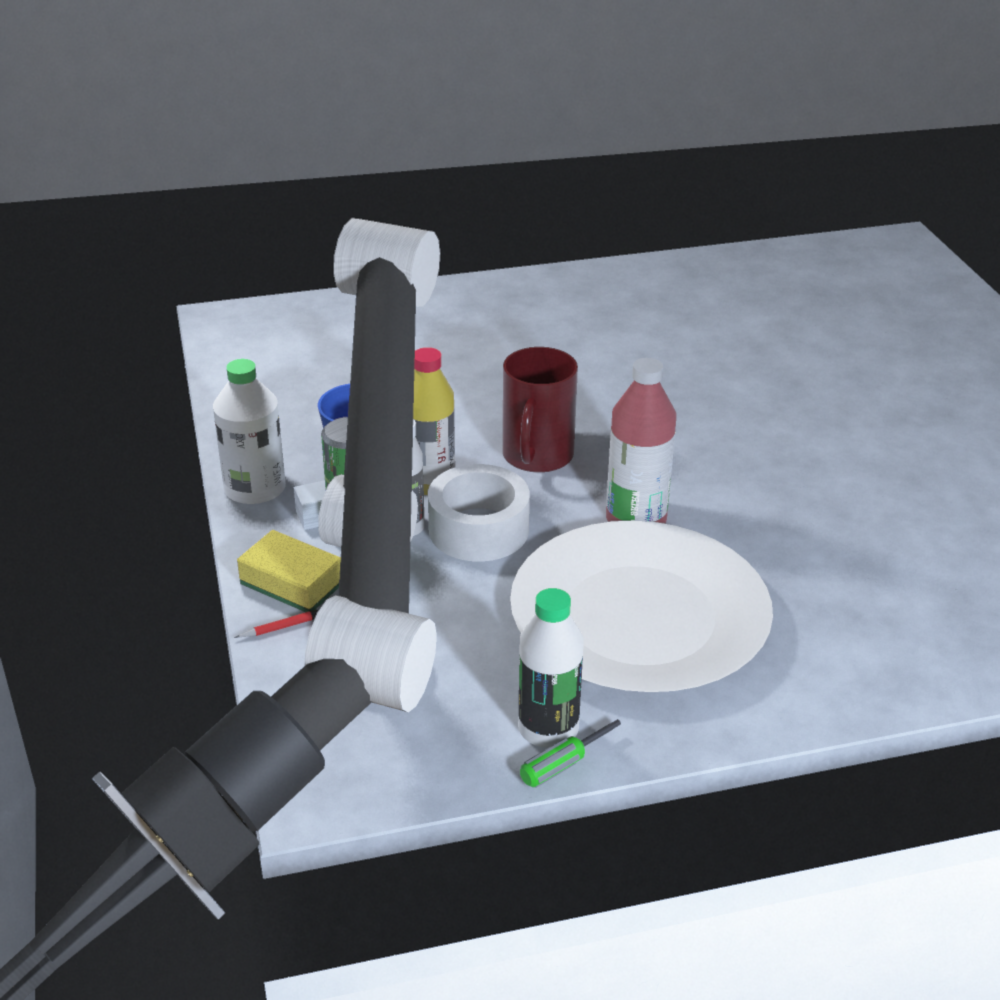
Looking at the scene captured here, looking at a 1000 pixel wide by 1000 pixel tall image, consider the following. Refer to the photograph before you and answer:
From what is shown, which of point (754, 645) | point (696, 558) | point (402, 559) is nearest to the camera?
point (402, 559)

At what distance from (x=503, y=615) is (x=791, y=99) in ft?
11.211

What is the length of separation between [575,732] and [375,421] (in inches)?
15.53

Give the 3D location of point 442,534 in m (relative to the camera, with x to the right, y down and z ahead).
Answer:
(-0.059, 0.035, 1.497)

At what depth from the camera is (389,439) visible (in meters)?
1.042

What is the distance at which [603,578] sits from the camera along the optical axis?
1472 millimetres

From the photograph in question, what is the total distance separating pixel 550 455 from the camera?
1.615 m

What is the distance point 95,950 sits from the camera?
2130 mm

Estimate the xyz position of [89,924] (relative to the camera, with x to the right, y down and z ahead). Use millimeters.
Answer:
(-247, 255, 874)

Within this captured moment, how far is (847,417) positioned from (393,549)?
0.889m

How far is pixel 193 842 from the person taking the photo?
0.881 meters

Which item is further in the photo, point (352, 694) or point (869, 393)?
point (869, 393)

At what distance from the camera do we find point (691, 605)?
1.440 meters

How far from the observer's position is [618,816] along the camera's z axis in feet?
7.677

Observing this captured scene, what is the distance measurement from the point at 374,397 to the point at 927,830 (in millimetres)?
1593

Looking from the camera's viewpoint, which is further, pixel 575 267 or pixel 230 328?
pixel 575 267

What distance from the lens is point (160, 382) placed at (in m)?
3.377
